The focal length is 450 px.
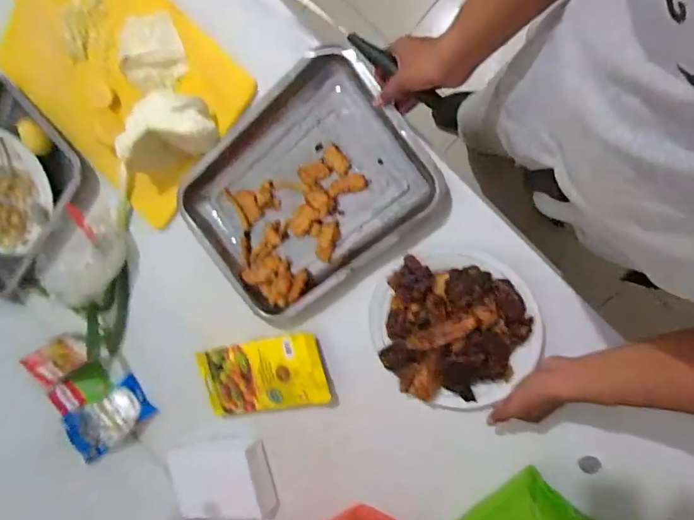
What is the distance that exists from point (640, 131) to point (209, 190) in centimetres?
57.3

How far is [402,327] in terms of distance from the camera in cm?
60.6

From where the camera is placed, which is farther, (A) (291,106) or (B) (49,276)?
(B) (49,276)

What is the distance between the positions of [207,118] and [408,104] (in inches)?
10.79

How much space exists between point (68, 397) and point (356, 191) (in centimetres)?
58.6

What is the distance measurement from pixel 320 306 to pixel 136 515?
46.5 cm

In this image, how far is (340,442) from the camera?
748 millimetres

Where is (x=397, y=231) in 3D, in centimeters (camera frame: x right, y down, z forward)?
(6.7, -3.7, 59.7)

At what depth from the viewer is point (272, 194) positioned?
0.671 metres

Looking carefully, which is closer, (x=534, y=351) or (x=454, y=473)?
(x=534, y=351)

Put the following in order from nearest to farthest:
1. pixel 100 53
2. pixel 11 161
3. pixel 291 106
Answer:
pixel 291 106 < pixel 100 53 < pixel 11 161

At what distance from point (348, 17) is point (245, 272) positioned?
36.83 inches

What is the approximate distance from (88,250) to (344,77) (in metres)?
0.465

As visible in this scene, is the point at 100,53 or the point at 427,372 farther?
the point at 100,53

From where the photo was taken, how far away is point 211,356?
2.344 feet

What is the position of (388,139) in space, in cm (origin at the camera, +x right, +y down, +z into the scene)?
(5.6, -15.9, 59.8)

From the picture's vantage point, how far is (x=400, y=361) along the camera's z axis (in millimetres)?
625

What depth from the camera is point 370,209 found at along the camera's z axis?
25.02 inches

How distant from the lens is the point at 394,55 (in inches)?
20.55

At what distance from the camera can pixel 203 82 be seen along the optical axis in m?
0.661

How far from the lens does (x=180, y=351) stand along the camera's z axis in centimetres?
82.4

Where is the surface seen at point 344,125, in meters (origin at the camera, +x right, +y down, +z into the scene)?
(-0.003, -0.181, 0.608)

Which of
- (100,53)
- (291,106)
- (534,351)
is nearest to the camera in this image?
(534,351)
